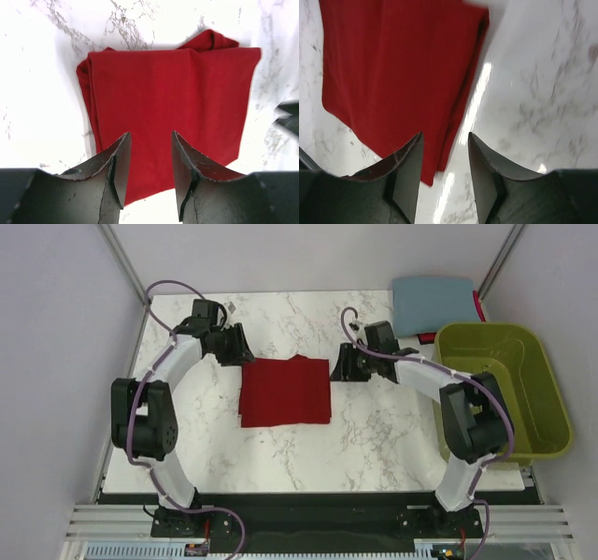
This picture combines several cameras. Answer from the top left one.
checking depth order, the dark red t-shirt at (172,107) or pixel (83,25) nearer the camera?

pixel (83,25)

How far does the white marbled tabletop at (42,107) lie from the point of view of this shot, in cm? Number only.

19.4

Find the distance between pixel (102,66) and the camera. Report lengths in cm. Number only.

18.5

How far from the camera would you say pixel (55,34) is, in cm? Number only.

17.9

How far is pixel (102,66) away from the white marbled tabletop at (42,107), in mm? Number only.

79

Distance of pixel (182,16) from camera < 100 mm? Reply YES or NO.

NO

